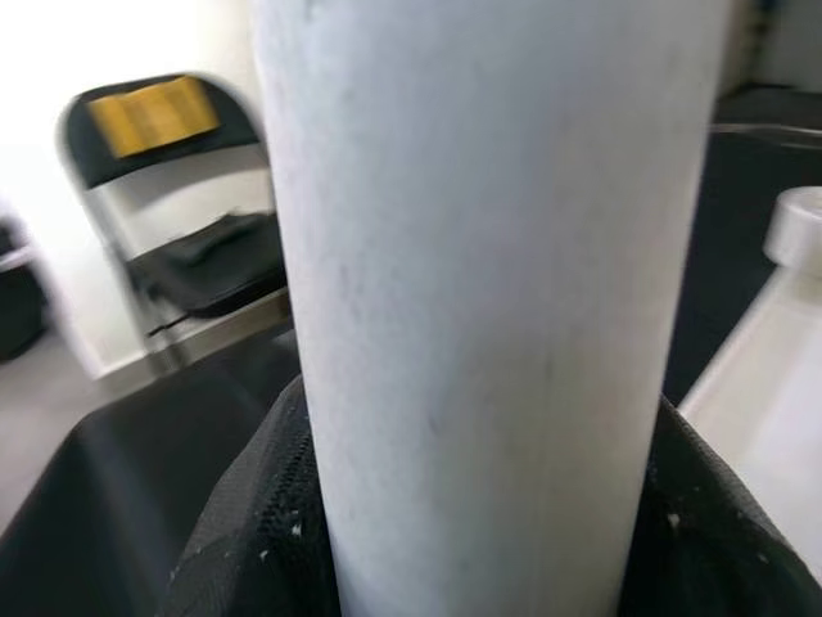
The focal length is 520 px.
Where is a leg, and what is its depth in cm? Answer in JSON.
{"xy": [488, 284], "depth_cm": 5.3}
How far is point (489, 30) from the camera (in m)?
0.04
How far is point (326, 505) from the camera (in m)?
0.06
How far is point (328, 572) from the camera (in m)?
0.06
